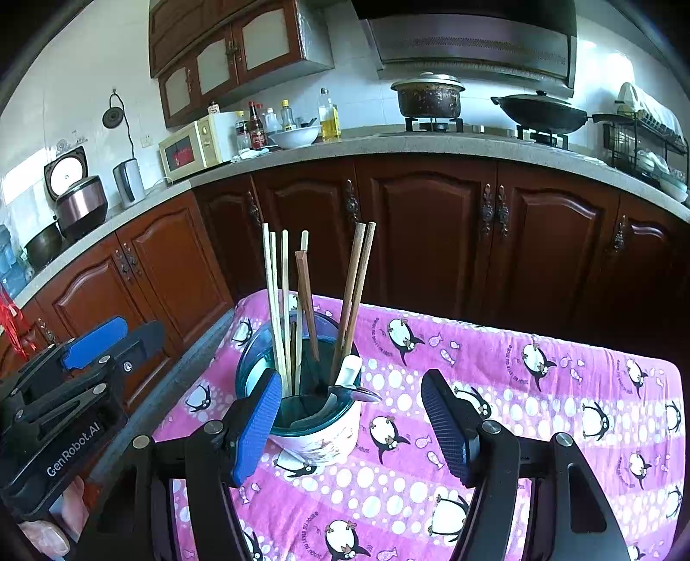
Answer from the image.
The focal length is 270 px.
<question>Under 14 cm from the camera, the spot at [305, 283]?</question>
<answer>Nope</answer>
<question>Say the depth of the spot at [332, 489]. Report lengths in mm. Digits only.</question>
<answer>242</answer>
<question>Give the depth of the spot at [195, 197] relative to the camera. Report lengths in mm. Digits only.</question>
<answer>1001</answer>
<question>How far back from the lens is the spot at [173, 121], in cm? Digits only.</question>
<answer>106.5</answer>
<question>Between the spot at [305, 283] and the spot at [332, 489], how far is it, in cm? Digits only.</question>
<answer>22.3</answer>
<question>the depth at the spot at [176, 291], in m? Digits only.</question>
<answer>1.022</answer>
